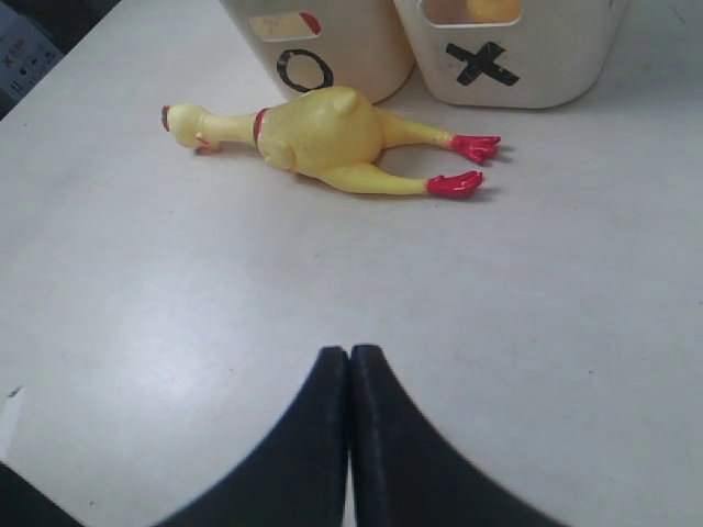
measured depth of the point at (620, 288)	14.0 in
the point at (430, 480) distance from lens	2.7 in
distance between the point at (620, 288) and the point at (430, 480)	13.0 in
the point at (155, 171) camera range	25.0 in
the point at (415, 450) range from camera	3.0 in
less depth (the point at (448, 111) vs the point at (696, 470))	The point at (696, 470)
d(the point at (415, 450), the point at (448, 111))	18.5 in
